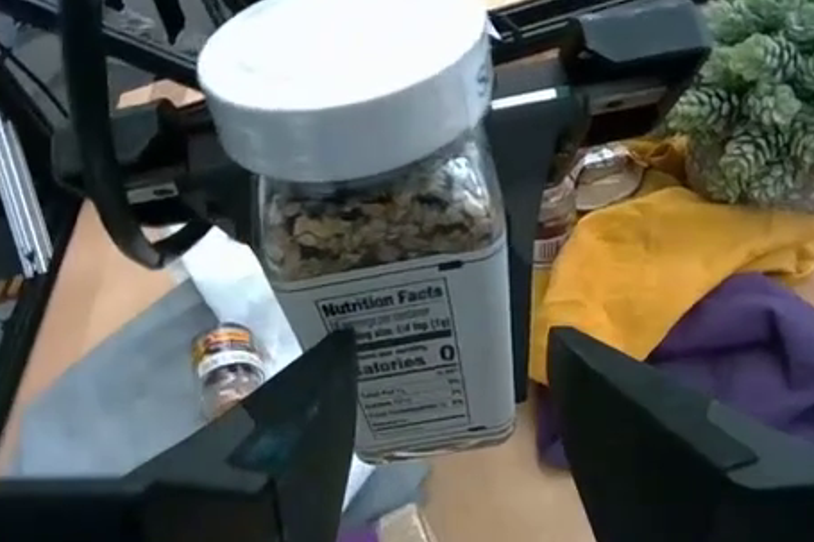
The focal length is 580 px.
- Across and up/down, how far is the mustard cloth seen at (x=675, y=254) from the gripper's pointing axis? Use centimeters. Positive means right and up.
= (13.7, -5.5)
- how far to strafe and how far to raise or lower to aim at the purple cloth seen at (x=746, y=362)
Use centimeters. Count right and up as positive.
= (15.3, -8.9)
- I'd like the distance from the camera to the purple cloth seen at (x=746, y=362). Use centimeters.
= 27.2
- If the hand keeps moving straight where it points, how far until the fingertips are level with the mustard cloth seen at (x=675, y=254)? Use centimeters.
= 19.6
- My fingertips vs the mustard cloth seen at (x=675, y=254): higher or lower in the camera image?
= lower
